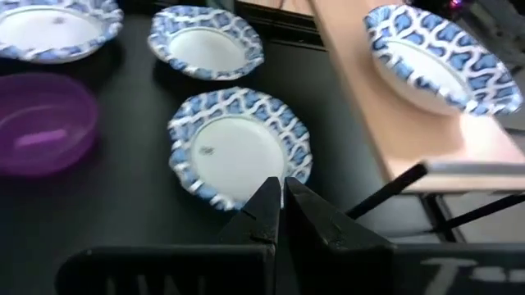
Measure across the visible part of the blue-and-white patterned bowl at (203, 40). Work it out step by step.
True span ~ 17.6 cm
Edge pixels: (148, 38), (262, 48)
Apparent span = sqrt((262 - 148)**2 + (48 - 38)**2) = 114 px
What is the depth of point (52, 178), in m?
0.282
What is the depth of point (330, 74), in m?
0.539
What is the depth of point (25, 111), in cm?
30.9
